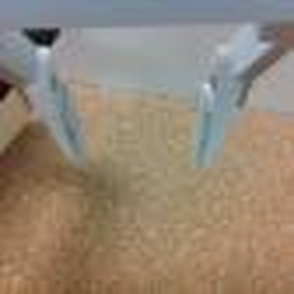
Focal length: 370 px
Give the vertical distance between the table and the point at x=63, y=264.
Its height is 0.0 centimeters.
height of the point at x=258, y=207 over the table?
Its height is 0.0 centimeters.
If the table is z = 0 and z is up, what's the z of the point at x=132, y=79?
It's 1.6 centimeters up.
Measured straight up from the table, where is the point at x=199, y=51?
It's 6.2 centimeters up.
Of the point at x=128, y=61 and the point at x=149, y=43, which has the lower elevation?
It's the point at x=128, y=61.
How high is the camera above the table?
The camera is at 24.6 centimeters.
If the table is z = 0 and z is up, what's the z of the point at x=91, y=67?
It's 2.4 centimeters up.
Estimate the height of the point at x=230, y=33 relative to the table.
Its height is 8.5 centimeters.
